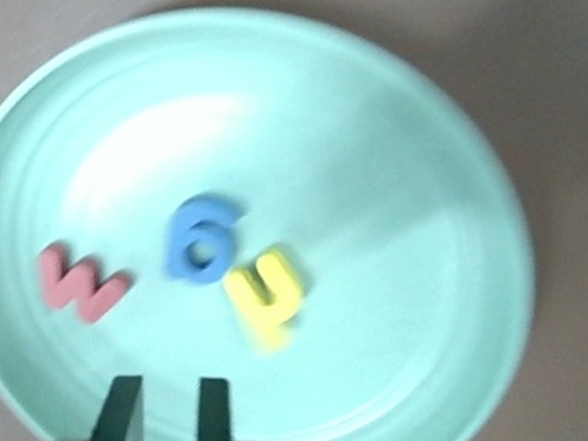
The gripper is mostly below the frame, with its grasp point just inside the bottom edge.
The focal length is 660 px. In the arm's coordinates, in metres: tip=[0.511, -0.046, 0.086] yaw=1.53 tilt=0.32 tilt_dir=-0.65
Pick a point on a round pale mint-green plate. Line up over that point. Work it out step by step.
Round pale mint-green plate: pixel (351, 165)
Where the gripper would land: (221, 283)
Gap right in the picture ~ 0.044 m
Gap up in the picture ~ 0.045 m
Picture right, in the arm's axes = (cos(yaw), sin(yaw)) = (cos(1.53), sin(1.53)) = (0.041, 0.999)
Picture up, in the arm's axes = (-sin(yaw), cos(yaw)) = (-0.999, 0.041)
Move = gap right * picture right + gap up * picture up = 0.044 * (0.041, 0.999) + 0.045 * (-0.999, 0.041) = (-0.043, 0.046) m
Goal = tip + move = (0.511, -0.046) + (-0.043, 0.046) = (0.468, 0.000) m
Distance to move = sqrt((-0.043)**2 + 0.046**2) = 0.063 m
Already lined up (within 0.02 m)? 0.063 >= 0.02, so no
